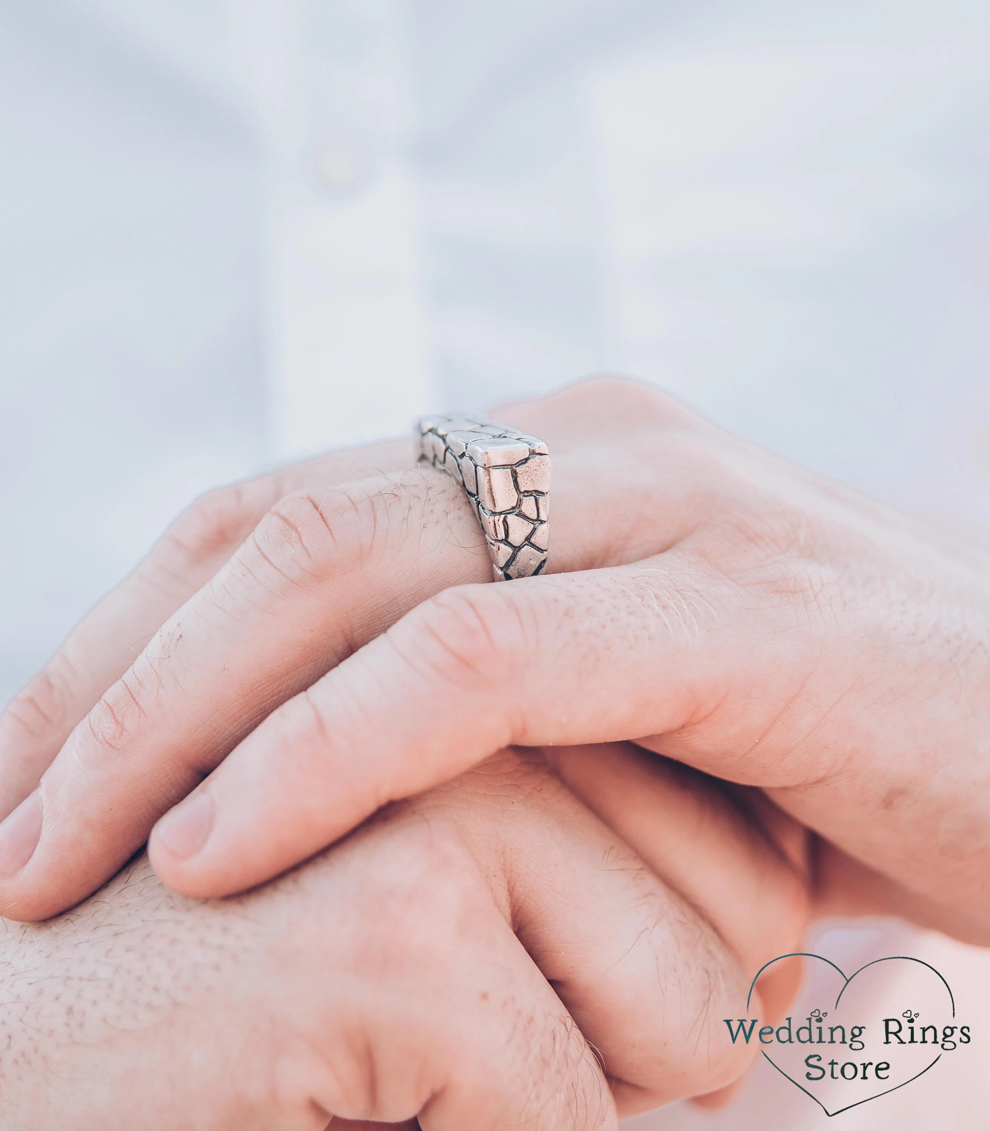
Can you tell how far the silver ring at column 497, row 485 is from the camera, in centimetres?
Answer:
15 centimetres
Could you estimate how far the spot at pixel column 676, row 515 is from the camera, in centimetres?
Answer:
16 centimetres
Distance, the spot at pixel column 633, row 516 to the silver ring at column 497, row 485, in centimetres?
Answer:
2 centimetres
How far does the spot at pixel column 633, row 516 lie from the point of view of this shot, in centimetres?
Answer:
16 centimetres
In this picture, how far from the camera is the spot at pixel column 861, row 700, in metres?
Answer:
0.15 metres
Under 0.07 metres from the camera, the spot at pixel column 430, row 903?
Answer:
no
